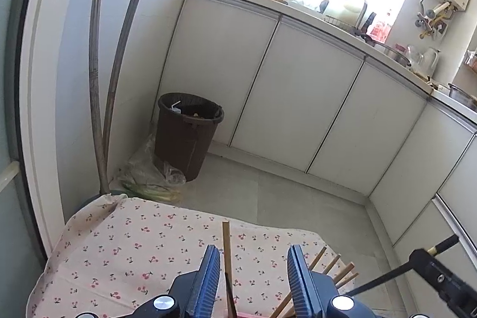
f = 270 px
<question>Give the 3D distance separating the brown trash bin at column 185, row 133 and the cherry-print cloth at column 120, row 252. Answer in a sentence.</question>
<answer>They're about 22.8 inches apart.</answer>
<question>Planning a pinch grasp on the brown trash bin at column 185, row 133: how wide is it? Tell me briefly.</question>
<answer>Close to 8.6 inches.</answer>
